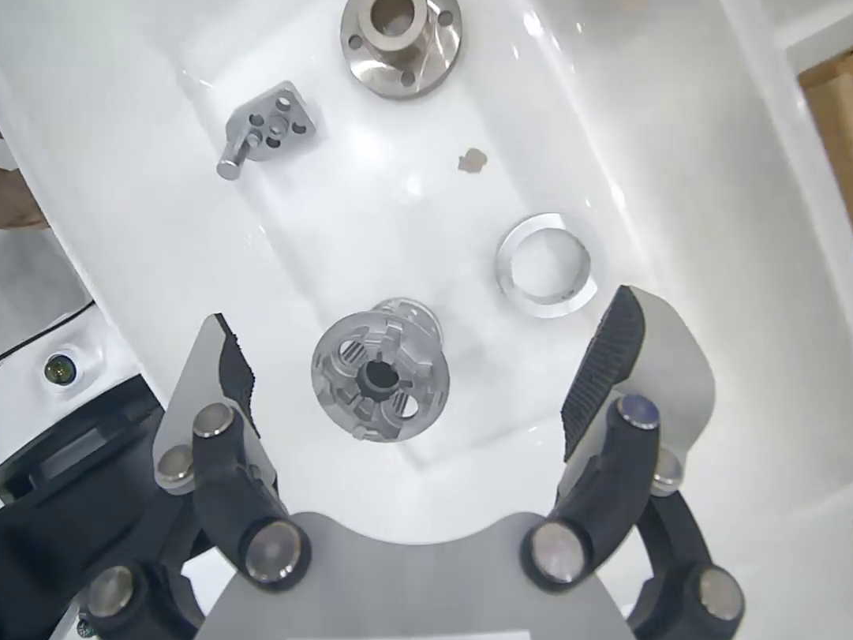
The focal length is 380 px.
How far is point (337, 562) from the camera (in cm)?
5.7
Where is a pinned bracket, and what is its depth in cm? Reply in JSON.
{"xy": [271, 122], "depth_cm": 18.5}
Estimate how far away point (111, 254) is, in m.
0.220
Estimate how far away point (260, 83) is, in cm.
19.4
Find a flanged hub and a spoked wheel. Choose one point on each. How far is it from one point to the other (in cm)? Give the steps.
Flanged hub: at (400, 42), depth: about 16.6 cm
Spoked wheel: at (378, 380), depth: about 15.9 cm
Difference across the image: about 14.7 cm
Depth difference = 16.6 - 15.9 = 0.7 cm
Total distance = sqrt(difference across the image^2 + depth difference^2) = sqrt(14.7^2 + 0.7^2) = 14.7 cm
